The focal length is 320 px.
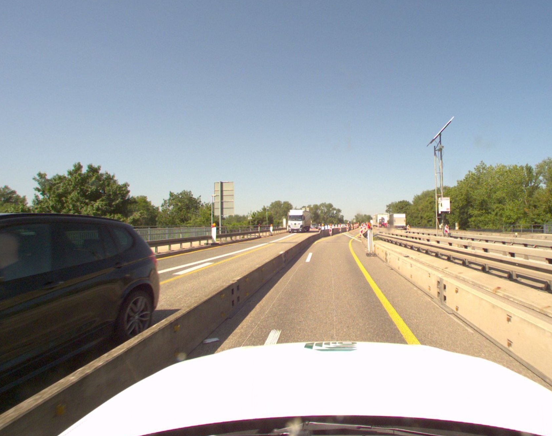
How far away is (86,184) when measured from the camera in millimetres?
27791

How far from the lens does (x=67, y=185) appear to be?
27.4 metres

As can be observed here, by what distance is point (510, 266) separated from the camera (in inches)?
257

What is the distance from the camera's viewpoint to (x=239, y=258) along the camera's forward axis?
14.7m

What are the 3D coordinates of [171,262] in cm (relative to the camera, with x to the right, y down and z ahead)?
(-160, 69, 542)

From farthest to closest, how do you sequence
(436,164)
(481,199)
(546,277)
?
1. (481,199)
2. (436,164)
3. (546,277)

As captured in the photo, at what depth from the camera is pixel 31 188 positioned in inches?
1068

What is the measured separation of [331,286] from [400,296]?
1.77 metres

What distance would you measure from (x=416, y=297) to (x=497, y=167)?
211 ft

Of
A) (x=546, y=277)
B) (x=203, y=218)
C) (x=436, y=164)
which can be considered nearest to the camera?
(x=546, y=277)

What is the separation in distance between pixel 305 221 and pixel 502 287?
50.5 m

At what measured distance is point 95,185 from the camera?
27228 millimetres

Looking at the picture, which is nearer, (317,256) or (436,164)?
(317,256)

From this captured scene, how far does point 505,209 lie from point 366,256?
40.3 meters

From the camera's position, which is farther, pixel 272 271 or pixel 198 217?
pixel 198 217

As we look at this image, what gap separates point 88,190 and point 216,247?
460 inches

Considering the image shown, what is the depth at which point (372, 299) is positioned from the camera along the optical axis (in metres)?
6.03

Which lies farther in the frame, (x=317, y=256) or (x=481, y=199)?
(x=481, y=199)

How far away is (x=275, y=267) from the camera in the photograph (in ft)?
32.2

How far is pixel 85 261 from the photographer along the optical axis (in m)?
3.55

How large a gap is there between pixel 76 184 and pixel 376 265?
2476cm

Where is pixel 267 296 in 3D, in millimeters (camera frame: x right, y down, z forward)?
(-131, 1644, 6945)

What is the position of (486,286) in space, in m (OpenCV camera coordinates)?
(4.70, 1.52, 6.50)
